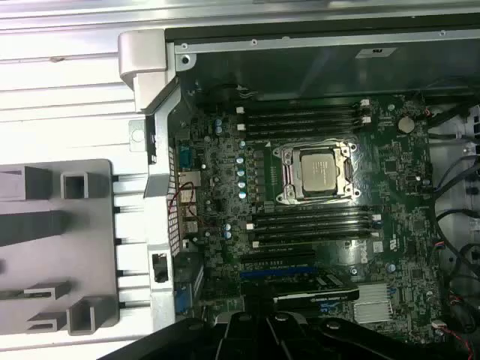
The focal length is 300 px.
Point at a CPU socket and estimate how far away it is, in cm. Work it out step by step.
Location: (317, 170)
Edge pixels: (282, 174), (352, 170)
Apparent size = sqrt((352 - 282)**2 + (174 - 170)**2) = 70 px
Actual size ~ 8.5 cm
Distance from the camera = focal length * actual size / apparent size = 300 * 8.5 / 70 = 36.4 cm
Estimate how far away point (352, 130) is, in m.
0.361
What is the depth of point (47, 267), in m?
0.361
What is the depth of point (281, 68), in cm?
26.2
